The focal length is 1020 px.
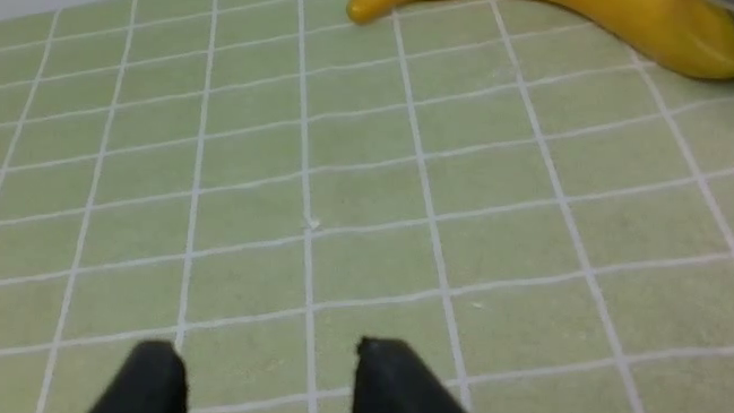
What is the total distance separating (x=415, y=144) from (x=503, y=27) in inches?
3.67

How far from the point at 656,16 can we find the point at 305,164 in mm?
152

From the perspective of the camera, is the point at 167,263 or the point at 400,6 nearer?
the point at 167,263

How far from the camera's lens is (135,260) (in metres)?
0.388

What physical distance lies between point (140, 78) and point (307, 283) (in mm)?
183

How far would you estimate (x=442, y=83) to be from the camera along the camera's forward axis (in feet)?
1.488

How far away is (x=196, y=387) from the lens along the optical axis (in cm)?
33.4

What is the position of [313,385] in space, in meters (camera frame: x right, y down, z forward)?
(-0.017, 0.057, 0.329)

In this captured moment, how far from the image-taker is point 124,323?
362 millimetres

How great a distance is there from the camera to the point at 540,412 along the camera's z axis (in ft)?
1.021

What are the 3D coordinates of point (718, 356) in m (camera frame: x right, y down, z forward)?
(0.103, 0.044, 0.320)

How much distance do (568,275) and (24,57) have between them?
326mm

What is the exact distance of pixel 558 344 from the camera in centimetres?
33.0

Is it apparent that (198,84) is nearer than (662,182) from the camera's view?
No

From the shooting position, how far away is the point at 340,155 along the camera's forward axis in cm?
42.3

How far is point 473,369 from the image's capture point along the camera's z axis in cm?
32.7

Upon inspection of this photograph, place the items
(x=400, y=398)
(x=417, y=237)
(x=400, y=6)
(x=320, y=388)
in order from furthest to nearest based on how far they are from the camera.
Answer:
(x=400, y=6)
(x=417, y=237)
(x=320, y=388)
(x=400, y=398)

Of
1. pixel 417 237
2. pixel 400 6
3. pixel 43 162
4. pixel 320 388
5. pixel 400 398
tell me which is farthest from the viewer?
pixel 400 6

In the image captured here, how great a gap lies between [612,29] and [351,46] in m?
0.118

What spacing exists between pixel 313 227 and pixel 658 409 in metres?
0.140

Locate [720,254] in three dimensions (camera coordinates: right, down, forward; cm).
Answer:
(11.4, 1.5, 35.1)

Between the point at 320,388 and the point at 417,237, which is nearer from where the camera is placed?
the point at 320,388

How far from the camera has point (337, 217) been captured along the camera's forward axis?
0.393 meters
